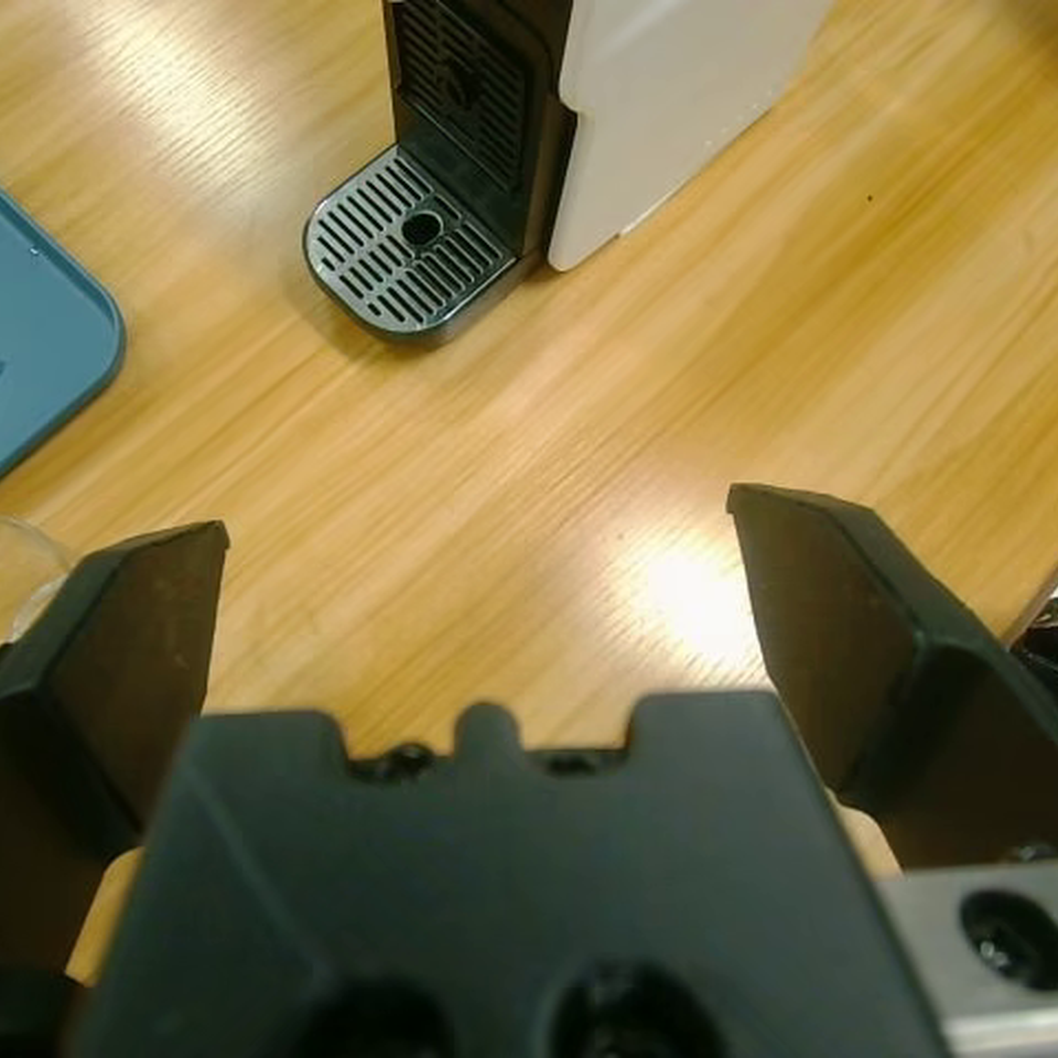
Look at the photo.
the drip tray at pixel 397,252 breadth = 8.6 cm
